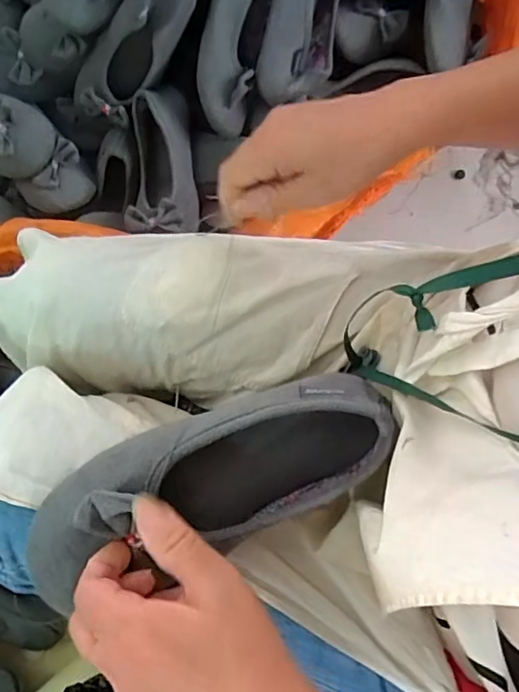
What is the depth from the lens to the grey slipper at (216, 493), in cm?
33.7
